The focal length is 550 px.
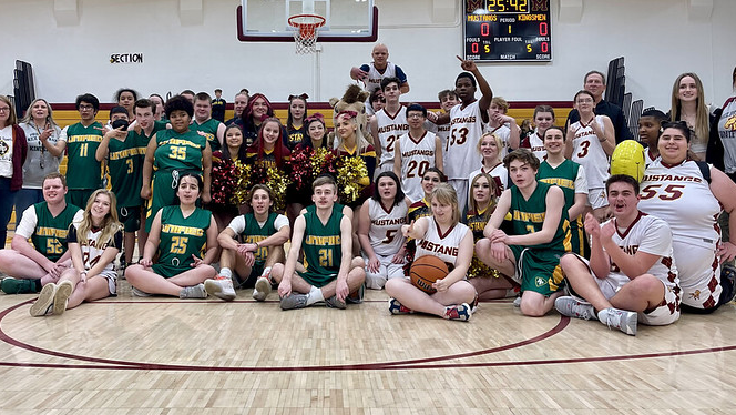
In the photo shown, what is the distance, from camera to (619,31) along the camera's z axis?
13740 mm

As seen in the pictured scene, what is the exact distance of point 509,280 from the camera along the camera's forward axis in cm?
483

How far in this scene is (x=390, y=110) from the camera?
633cm

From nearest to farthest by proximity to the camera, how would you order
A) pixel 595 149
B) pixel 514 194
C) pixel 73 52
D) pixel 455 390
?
pixel 455 390 < pixel 514 194 < pixel 595 149 < pixel 73 52

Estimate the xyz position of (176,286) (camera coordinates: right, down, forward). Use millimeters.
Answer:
(-1666, 689, 4711)

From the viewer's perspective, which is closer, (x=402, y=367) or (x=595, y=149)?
(x=402, y=367)

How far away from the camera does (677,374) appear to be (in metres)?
2.73

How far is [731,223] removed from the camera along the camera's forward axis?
4221 mm

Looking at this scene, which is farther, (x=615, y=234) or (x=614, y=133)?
(x=614, y=133)

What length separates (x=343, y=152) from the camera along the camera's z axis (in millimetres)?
5709

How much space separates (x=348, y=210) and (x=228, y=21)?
33.9 ft

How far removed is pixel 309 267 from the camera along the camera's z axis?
15.3ft

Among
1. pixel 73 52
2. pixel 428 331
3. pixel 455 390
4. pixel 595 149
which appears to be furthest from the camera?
pixel 73 52

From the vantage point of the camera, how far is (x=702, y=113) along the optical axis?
4815 mm

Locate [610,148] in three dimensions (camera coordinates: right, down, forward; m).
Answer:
(2.29, -0.56, 5.31)

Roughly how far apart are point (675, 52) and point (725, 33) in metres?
1.28

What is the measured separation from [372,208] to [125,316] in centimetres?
240

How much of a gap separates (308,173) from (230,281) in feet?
4.58

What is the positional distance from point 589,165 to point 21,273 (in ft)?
17.4

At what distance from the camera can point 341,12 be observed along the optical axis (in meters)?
7.85

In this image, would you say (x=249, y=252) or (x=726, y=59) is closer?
(x=249, y=252)

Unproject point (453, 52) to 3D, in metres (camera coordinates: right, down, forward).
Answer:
(2.10, -3.81, 13.56)

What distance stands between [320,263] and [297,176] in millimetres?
1120
